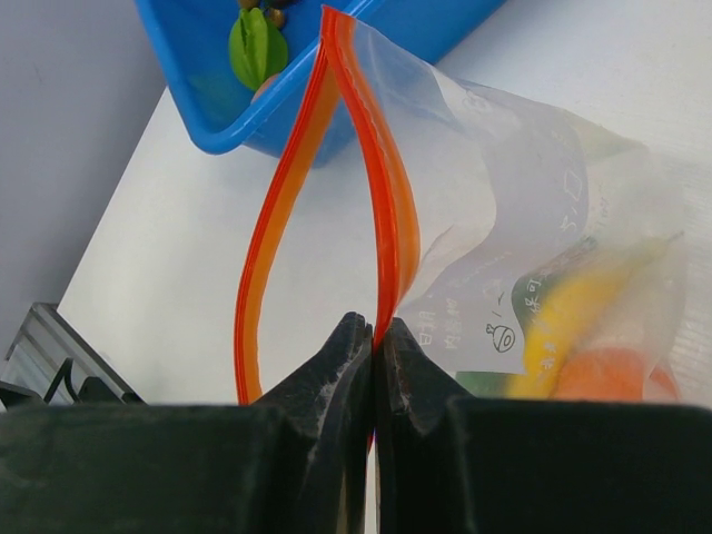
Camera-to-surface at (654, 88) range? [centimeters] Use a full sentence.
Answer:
From where the picture was taken, the surface at (654, 88) is about 33.6 centimeters away.
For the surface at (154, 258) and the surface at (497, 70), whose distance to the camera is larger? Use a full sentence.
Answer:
Of the surface at (154, 258) and the surface at (497, 70), the camera is farther from the surface at (154, 258).
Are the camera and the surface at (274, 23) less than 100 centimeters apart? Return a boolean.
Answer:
True
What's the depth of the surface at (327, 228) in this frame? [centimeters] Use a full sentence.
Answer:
From the viewpoint of this photo, the surface at (327, 228) is 46.1 centimeters away.
